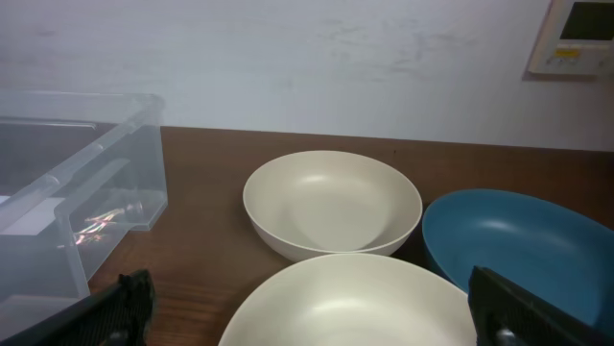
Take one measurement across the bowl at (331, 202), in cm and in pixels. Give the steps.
Real span ≈ 20.5 cm
Edge pixels: (245, 209), (420, 198)
Span in pixels = √((420 - 245)² + (209 - 198)²) = 175 px
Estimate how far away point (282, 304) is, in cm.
24.5
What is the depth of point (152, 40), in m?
0.563
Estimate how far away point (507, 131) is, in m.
0.588
